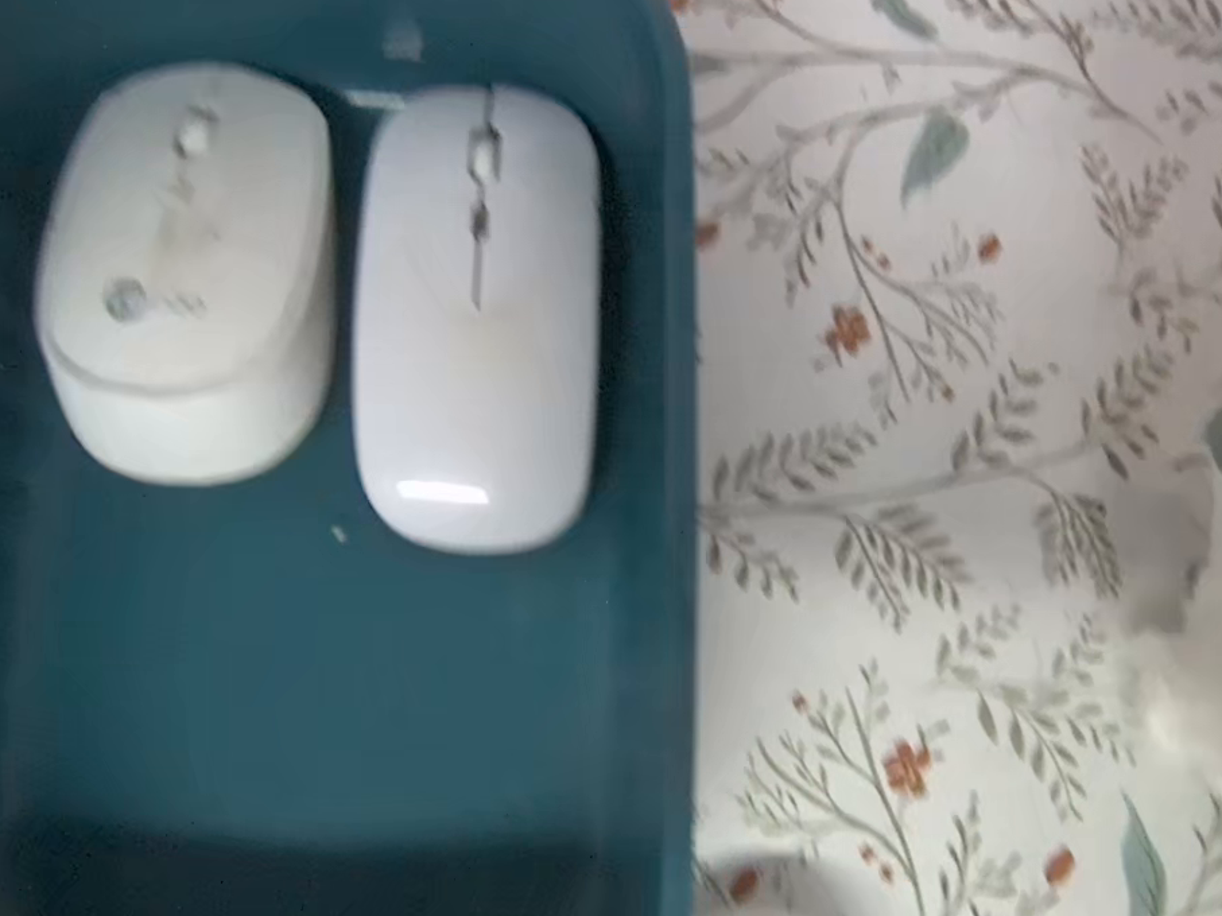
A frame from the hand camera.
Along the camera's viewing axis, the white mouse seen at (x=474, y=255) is 0.220 metres out.
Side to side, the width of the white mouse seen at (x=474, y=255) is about 0.057 metres.
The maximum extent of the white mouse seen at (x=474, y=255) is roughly 0.111 metres.
